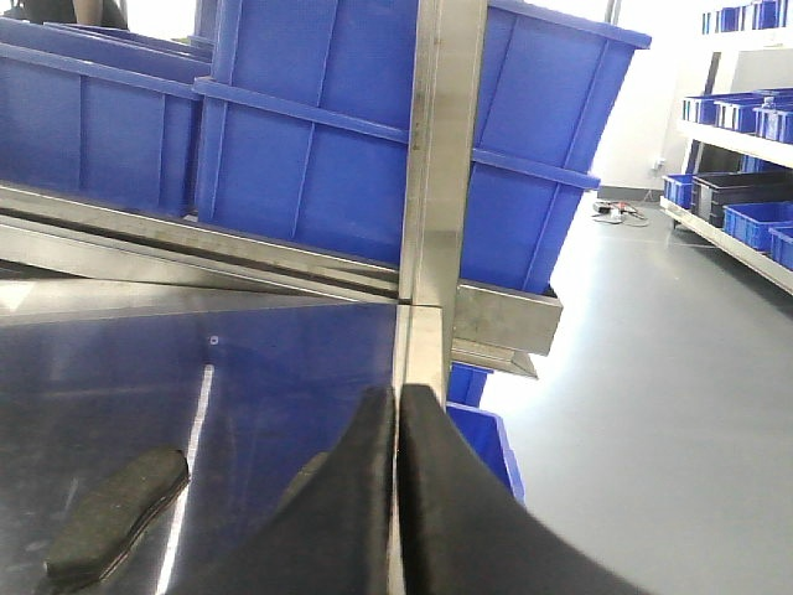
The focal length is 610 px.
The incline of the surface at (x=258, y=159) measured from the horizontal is 87 degrees.
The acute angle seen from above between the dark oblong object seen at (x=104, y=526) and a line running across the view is 78 degrees.
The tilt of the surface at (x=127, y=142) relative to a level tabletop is 84 degrees.
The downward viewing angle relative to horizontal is 22 degrees.
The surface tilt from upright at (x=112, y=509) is 90 degrees.
